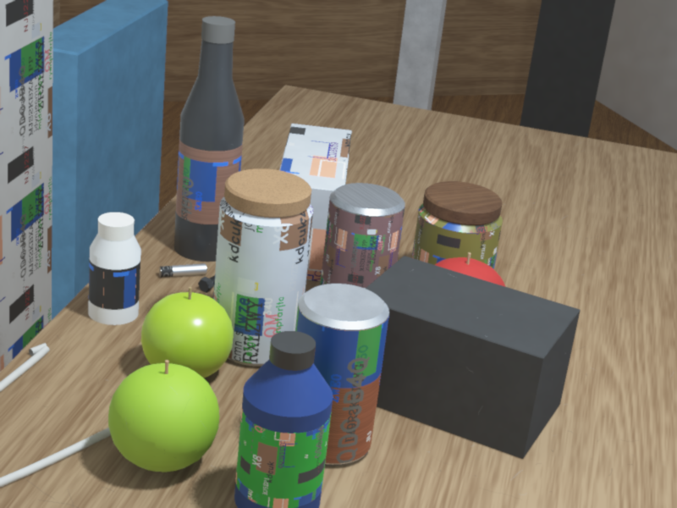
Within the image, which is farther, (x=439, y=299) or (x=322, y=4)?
(x=322, y=4)

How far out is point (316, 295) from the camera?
891mm

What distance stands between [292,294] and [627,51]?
3.758 m

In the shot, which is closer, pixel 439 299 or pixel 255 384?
pixel 255 384

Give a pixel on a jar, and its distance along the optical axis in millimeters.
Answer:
(261, 257), 980 millimeters

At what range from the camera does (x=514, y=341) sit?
0.925 metres

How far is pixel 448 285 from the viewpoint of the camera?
39.33 inches

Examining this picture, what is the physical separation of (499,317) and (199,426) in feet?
0.837

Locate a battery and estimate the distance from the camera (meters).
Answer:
(183, 270), 1.158 meters

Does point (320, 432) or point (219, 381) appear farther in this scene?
point (219, 381)

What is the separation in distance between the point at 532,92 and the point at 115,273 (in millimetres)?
2604

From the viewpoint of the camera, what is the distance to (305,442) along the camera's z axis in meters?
0.817

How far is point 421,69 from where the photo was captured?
13.215 ft

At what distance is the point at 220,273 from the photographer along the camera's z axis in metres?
1.007

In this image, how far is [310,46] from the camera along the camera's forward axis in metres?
4.290

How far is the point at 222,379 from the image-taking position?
3.298 ft

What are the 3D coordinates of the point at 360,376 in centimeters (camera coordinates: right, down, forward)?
(1.6, 8.7, 87.9)

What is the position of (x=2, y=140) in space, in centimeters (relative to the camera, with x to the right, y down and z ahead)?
(-46.4, -15.6, 170.2)

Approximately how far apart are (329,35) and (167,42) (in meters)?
0.576
